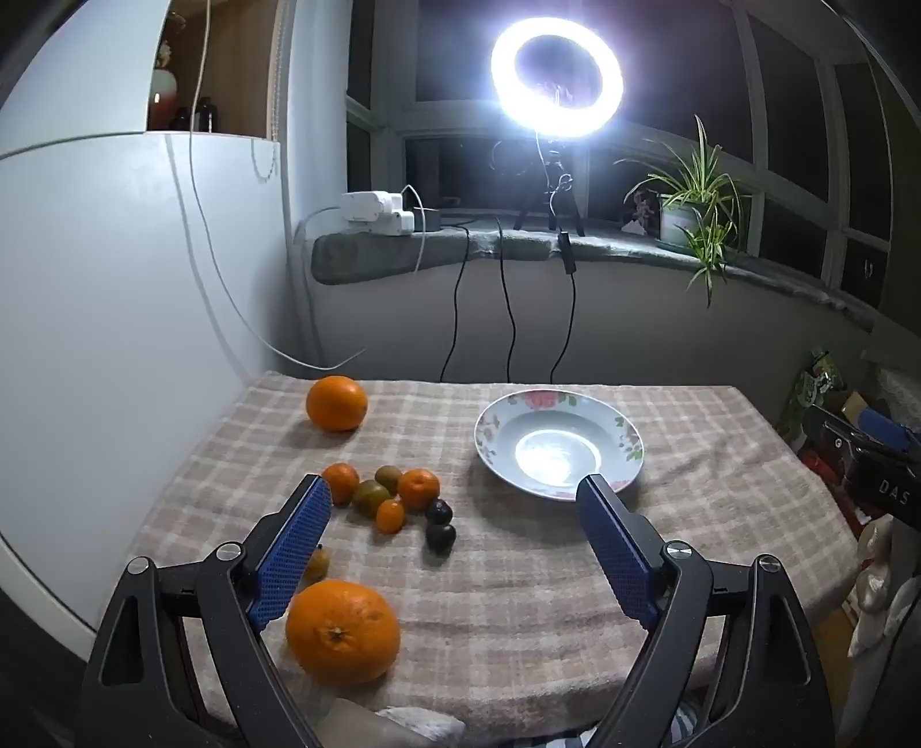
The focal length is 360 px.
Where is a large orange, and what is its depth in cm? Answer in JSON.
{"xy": [337, 401], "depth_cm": 38.5}
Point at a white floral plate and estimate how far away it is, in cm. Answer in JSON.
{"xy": [541, 440], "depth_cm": 38.3}
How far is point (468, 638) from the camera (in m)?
0.197
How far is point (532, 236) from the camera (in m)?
0.540
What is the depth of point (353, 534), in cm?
27.8
